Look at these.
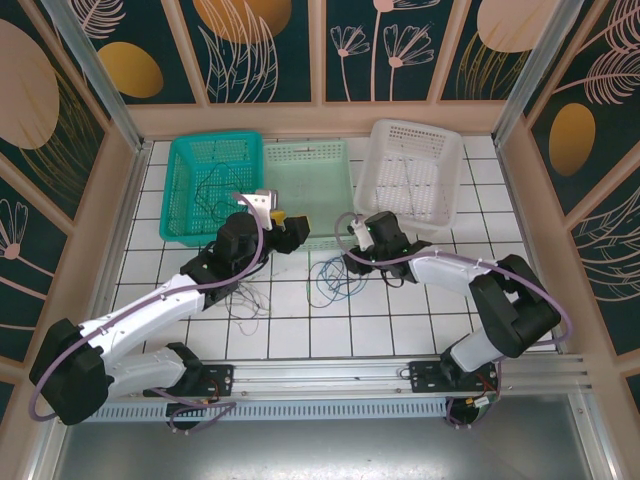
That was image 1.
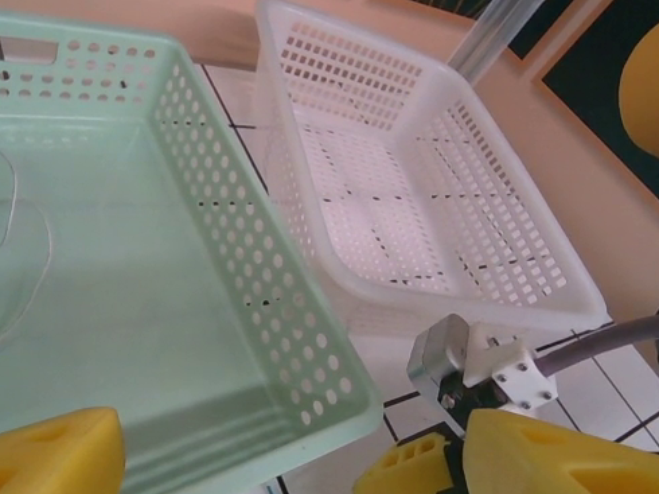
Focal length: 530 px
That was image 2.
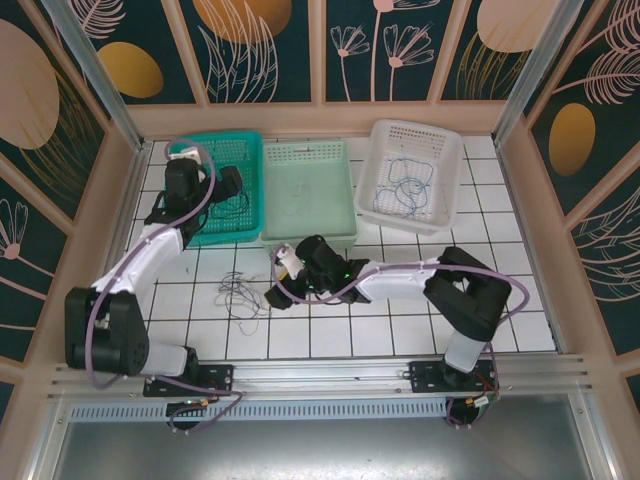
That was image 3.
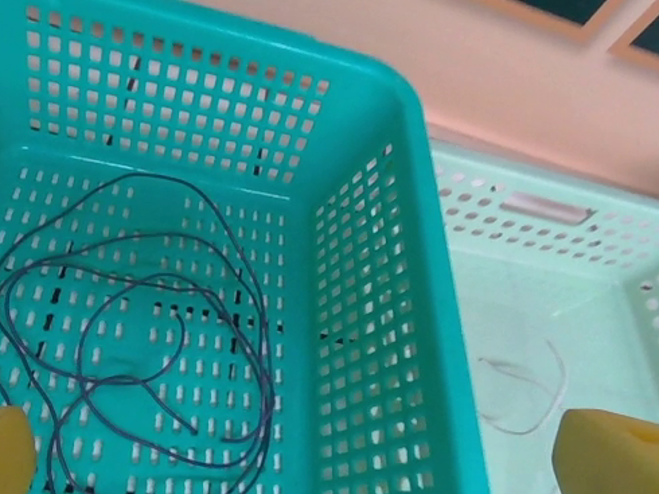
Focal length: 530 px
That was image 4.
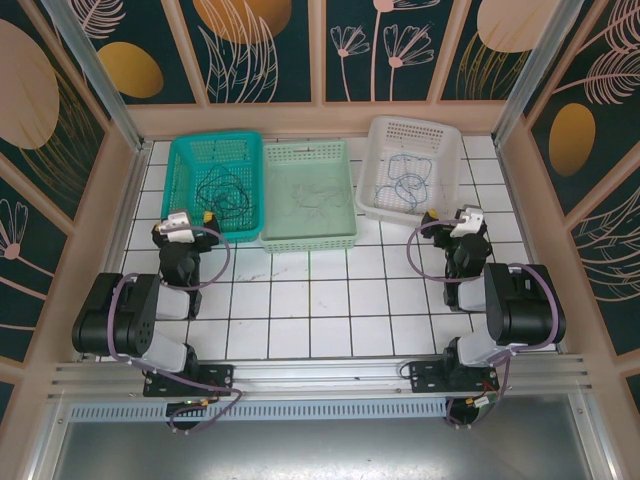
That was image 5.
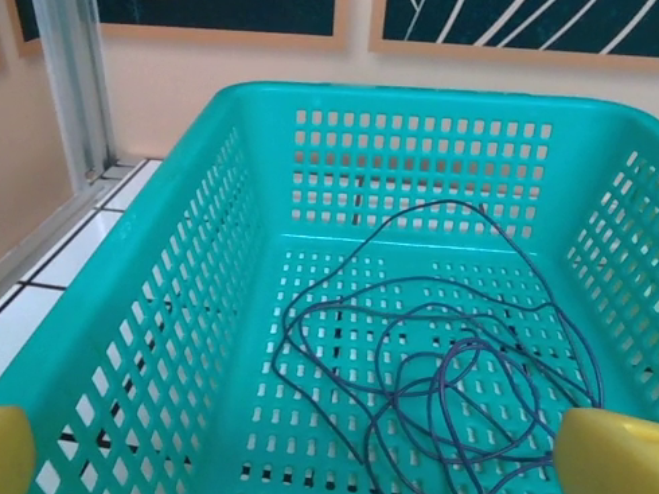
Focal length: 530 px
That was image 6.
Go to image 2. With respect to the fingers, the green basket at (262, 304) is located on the left.
